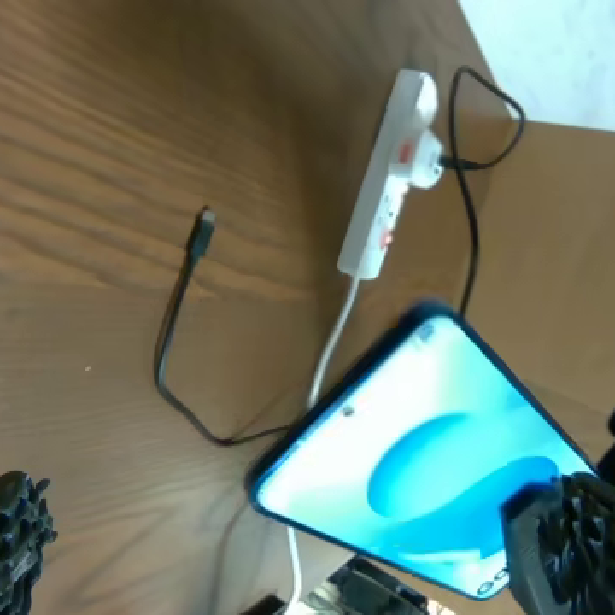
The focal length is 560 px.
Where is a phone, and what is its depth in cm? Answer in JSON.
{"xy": [393, 472], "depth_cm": 16.1}
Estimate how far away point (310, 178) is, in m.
0.463
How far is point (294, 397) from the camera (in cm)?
57.1
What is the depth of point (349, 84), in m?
0.468
